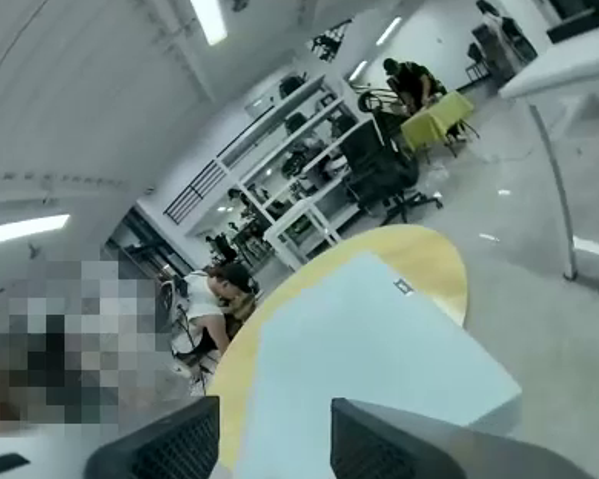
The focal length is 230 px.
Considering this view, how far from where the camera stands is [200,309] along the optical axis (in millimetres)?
1410

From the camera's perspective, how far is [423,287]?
323 millimetres

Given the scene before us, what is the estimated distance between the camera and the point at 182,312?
137.8 centimetres

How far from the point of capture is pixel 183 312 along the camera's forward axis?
54.38 inches

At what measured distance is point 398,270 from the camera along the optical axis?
1.308 feet

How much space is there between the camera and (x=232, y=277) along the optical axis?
1523 millimetres

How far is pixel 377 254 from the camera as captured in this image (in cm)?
50.1
